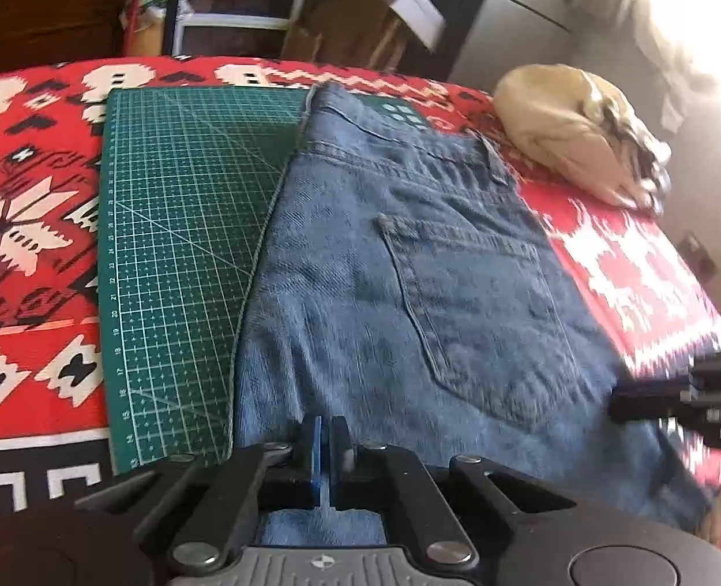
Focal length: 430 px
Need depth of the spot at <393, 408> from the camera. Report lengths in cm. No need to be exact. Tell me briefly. Looks like 21 cm.
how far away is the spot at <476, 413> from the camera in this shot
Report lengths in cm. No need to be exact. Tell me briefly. The spot at <476, 413> sits about 23 cm away.
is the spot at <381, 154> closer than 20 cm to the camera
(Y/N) N.
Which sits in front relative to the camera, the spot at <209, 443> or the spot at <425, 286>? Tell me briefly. It looks like the spot at <209, 443> is nearer.
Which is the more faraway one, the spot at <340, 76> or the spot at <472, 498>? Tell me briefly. It's the spot at <340, 76>.
